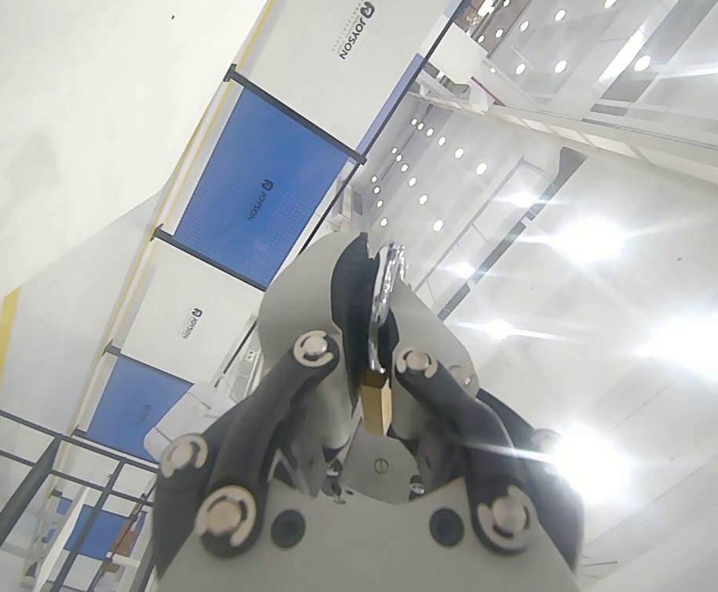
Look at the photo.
### What's the distance from my viewpoint to the shiny shackle seen at (388, 278)? Roughly is fine.
0.1 metres

### From the camera's point of view, which is nearer: the spot at (352, 86) or the spot at (419, 427)?
The spot at (419, 427)

### How far from the camera would you say the spot at (513, 182) is? Roughly is fine.
5.4 metres

### How far into the scene is the spot at (295, 15), counting from the camera? Roughly is fine.
2.4 metres

